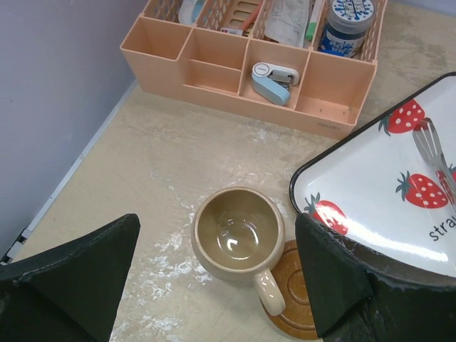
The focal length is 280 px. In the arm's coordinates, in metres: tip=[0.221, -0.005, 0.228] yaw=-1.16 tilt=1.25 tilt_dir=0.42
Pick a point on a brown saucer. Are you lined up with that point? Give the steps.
Brown saucer: at (295, 320)
Going straight down, the gripper lands at: (229, 262)
Error right in the picture ≈ 0.074 m
Error up in the picture ≈ -0.064 m
Picture right, in the arm's axes = (cos(yaw), sin(yaw)) = (cos(-1.16), sin(-1.16)) = (0.399, -0.917)
Picture up, in the arm's axes = (-sin(yaw), cos(yaw)) = (0.917, 0.399)
Move = error right * picture right + error up * picture up = 0.074 * (0.399, -0.917) + (-0.064) * (0.917, 0.399) = (-0.029, -0.093) m
New position = tip + move = (0.221, -0.005) + (-0.029, -0.093) = (0.192, -0.098) m
Distance to move = sqrt((-0.029)^2 + (-0.093)^2) = 0.097 m
Lined up (within 0.02 m)? 0.097 >= 0.02, so no
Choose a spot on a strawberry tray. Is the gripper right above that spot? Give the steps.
Strawberry tray: at (371, 188)
Going straight down, the gripper lands at: (229, 262)
Error right in the picture ≈ 0.189 m
Error up in the picture ≈ 0.092 m
Picture right, in the arm's axes = (cos(yaw), sin(yaw)) = (cos(-1.16), sin(-1.16)) = (0.399, -0.917)
Picture up, in the arm's axes = (-sin(yaw), cos(yaw)) = (0.917, 0.399)
Move = error right * picture right + error up * picture up = 0.189 * (0.399, -0.917) + 0.092 * (0.917, 0.399) = (0.160, -0.137) m
New position = tip + move = (0.221, -0.005) + (0.160, -0.137) = (0.381, -0.142) m
Distance to move = sqrt(0.160^2 + (-0.137)^2) = 0.211 m
Lined up (within 0.02 m)? 0.211 >= 0.02, so no
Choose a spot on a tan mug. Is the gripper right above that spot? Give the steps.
Tan mug: at (238, 233)
Going straight down, the gripper lands at: (229, 262)
Error right in the picture ≈ 0.012 m
Error up in the picture ≈ 0.035 m
Picture right, in the arm's axes = (cos(yaw), sin(yaw)) = (cos(-1.16), sin(-1.16)) = (0.399, -0.917)
Picture up, in the arm's axes = (-sin(yaw), cos(yaw)) = (0.917, 0.399)
Move = error right * picture right + error up * picture up = 0.012 * (0.399, -0.917) + 0.035 * (0.917, 0.399) = (0.037, 0.003) m
New position = tip + move = (0.221, -0.005) + (0.037, 0.003) = (0.258, -0.002) m
Distance to move = sqrt(0.037^2 + 0.003^2) = 0.037 m
Lined up (within 0.02 m)? 0.037 >= 0.02, so no
